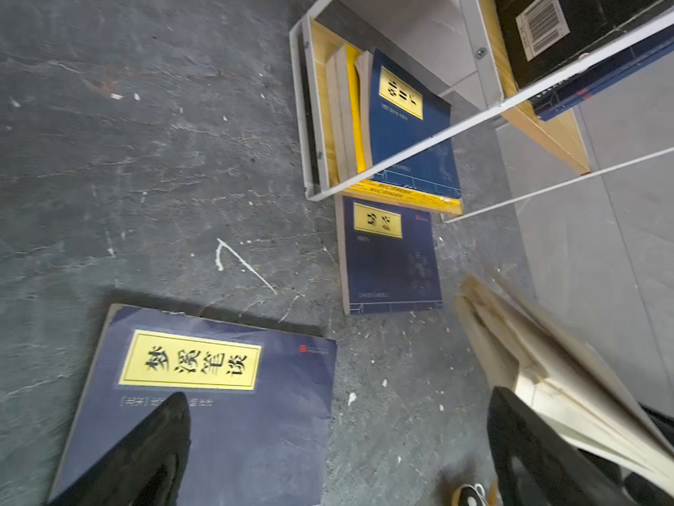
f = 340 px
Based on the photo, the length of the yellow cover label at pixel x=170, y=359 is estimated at 0.09 metres.
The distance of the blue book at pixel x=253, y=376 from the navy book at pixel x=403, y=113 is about 0.29 metres.
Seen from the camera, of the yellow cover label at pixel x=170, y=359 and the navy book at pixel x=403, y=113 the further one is the navy book.
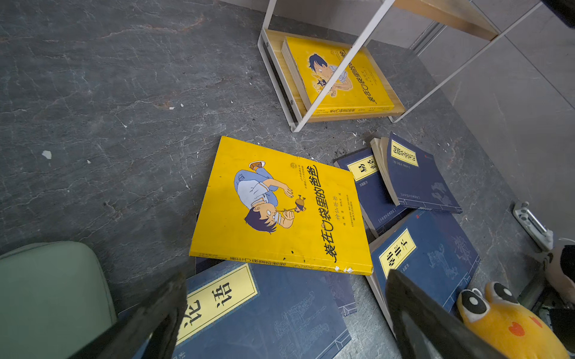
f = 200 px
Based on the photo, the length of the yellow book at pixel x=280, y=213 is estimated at 0.21 metres.
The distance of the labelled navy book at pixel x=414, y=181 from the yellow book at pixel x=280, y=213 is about 0.28 metres.
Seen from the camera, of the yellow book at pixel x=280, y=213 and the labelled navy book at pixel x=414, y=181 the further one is the labelled navy book.
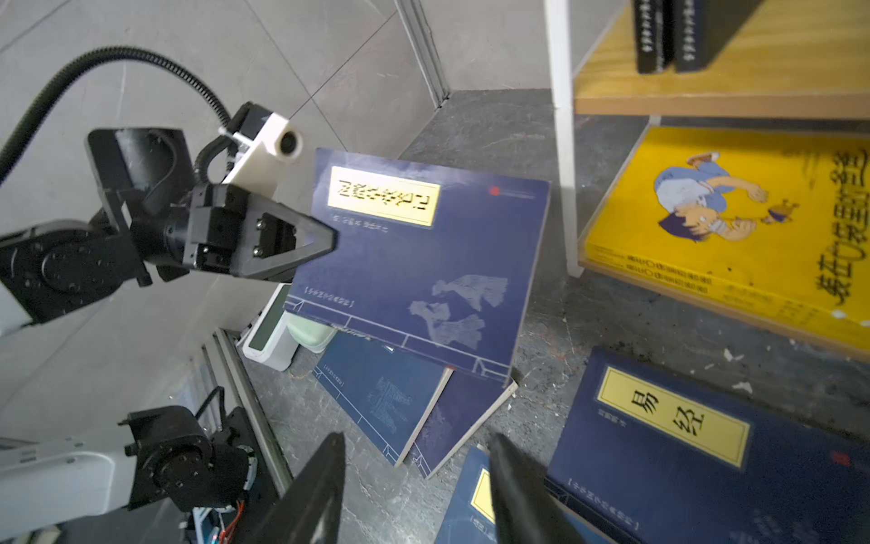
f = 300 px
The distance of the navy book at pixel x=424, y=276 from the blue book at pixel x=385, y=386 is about 0.20 metres.
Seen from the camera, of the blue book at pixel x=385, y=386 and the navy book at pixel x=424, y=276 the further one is the blue book.
